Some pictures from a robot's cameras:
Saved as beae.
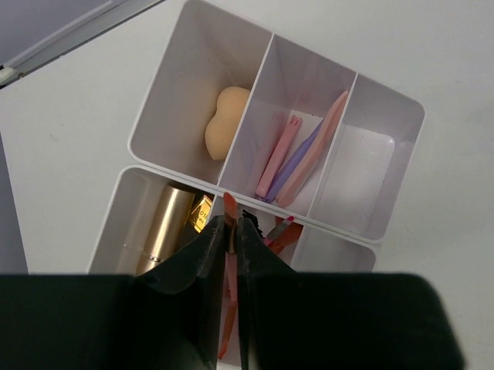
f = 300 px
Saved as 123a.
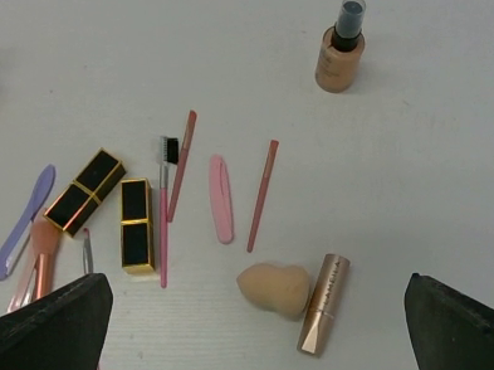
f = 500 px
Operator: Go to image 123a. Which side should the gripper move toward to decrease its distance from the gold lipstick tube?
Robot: right
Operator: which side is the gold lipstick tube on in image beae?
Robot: left
